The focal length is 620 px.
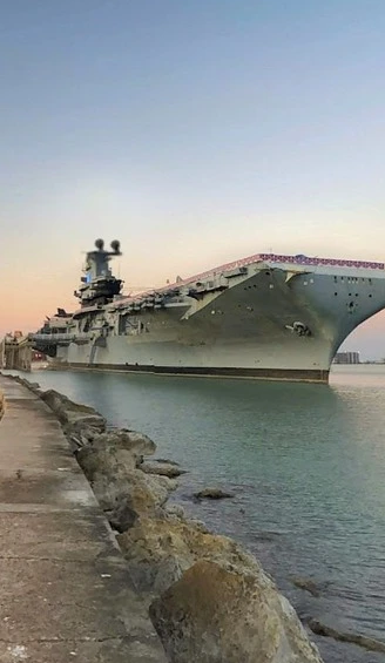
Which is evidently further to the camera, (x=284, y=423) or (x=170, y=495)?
(x=284, y=423)

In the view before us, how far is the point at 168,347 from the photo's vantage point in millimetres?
50182

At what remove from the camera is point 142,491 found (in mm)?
7330

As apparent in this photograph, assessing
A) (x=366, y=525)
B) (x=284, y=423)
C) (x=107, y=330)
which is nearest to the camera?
(x=366, y=525)

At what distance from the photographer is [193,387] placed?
40.4 metres

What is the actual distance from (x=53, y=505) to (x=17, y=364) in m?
55.3

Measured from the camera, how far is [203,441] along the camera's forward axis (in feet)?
61.5

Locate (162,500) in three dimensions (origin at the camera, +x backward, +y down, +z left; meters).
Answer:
(-9.27, 2.45, 0.44)

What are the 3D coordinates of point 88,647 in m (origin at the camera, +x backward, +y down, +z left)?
(-2.85, 1.39, 0.46)

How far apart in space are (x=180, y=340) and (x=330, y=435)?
2841 centimetres

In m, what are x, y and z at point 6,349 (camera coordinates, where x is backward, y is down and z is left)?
(-55.72, 1.59, 16.77)

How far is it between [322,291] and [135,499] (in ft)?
105

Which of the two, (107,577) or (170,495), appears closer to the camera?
(107,577)

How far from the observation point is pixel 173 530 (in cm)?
564

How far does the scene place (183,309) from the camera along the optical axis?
144 feet

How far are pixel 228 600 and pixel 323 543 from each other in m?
5.43

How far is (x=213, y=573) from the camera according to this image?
394cm

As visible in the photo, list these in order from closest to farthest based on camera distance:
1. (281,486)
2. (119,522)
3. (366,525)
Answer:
(119,522) < (366,525) < (281,486)

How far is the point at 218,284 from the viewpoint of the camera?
38563mm

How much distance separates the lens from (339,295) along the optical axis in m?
38.2

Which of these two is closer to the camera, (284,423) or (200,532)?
(200,532)

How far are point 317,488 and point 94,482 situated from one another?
548 cm

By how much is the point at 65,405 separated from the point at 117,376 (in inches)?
1648
